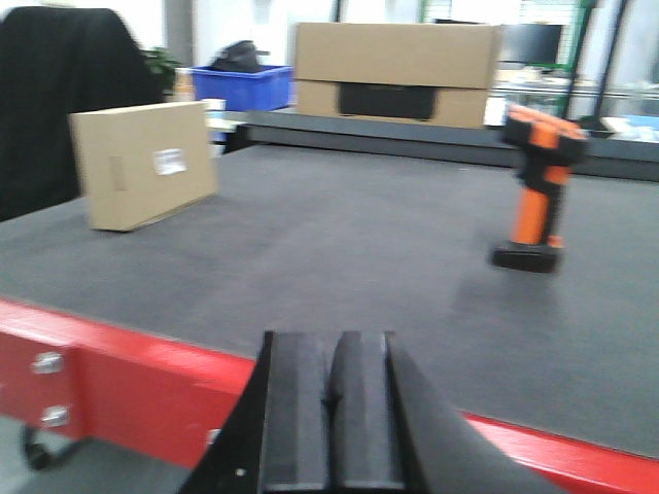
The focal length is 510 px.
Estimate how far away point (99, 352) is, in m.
0.386
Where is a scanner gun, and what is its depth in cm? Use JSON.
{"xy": [538, 185], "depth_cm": 53.5}
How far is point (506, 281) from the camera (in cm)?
55.9
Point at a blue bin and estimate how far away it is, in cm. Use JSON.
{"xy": [239, 84], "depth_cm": 202.4}
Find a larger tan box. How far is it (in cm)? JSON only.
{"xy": [393, 75], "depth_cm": 115.9}
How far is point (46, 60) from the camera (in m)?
1.319
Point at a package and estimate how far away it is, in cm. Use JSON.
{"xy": [142, 166], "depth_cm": 69.8}
